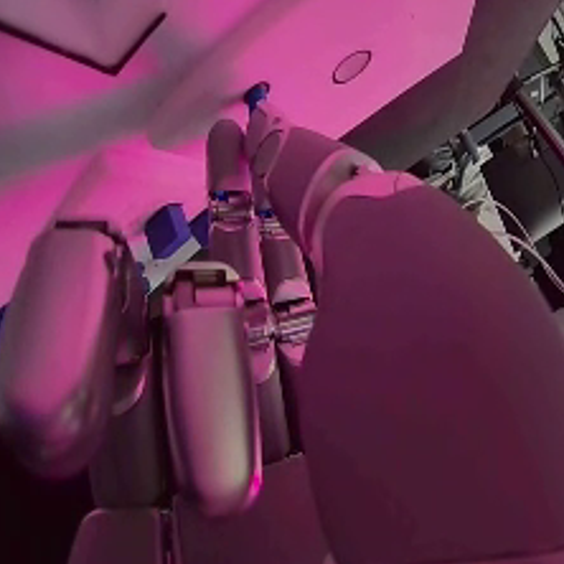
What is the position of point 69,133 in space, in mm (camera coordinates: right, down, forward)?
(-73, -38, 101)

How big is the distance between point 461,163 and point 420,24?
127.3cm

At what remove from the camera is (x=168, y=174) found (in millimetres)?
159

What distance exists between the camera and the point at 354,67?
0.154 m

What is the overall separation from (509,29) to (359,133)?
0.157 meters

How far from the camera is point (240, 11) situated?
0.309ft

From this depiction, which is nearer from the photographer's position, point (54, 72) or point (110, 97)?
point (54, 72)

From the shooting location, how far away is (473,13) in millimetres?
171

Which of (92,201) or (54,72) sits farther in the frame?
(92,201)

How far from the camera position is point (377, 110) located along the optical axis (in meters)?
0.236

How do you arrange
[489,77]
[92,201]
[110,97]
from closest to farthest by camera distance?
[110,97]
[92,201]
[489,77]

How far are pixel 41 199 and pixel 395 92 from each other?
0.223 meters

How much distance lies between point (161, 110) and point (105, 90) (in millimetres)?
26

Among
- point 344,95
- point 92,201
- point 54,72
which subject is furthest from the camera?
point 344,95

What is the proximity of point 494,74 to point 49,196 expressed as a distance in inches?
17.00

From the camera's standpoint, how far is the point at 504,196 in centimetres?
116.1

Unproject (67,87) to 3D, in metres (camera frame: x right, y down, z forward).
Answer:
(-0.065, -0.043, 0.085)

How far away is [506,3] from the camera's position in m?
0.172

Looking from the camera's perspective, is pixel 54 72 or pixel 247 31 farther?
pixel 247 31

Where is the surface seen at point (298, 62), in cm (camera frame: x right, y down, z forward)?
(0.5, -7.1, 12.8)

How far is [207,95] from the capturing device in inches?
4.77

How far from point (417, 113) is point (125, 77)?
0.305 meters

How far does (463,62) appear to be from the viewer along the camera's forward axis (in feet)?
0.802
